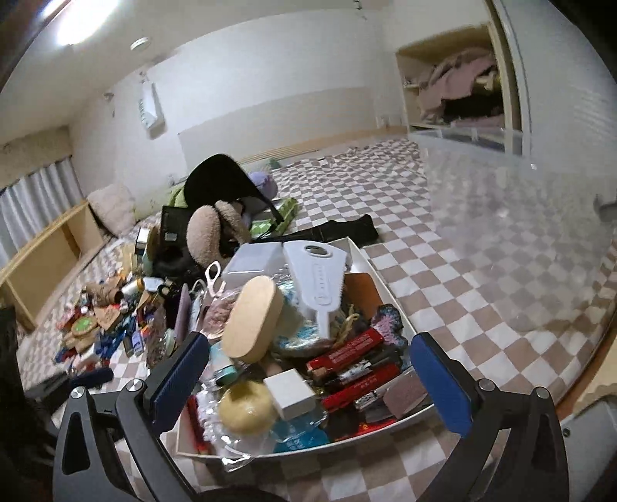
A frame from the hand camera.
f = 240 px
Question: distance from the crammed shallow white tray at (x=390, y=297) to the spot at (x=397, y=93)? Reply in plain English.
Answer: About 1475 millimeters.

Question: Work out how far the spot at (x=406, y=143) is from the spot at (x=299, y=183). Reply in plain English.
Answer: Approximately 670 millimeters.

Question: distance from camera to the crammed shallow white tray at (x=390, y=297)? Reply in plain English.
Answer: Estimated at 274 millimeters.

Question: What's the straight distance from the spot at (x=230, y=211) over to the spot at (x=115, y=188)? Reply in plain English.
Answer: ~1177 millimeters

Question: distance camera the spot at (x=291, y=421)
Reply in plain English.
Answer: The spot at (x=291, y=421) sits about 171 millimeters away.

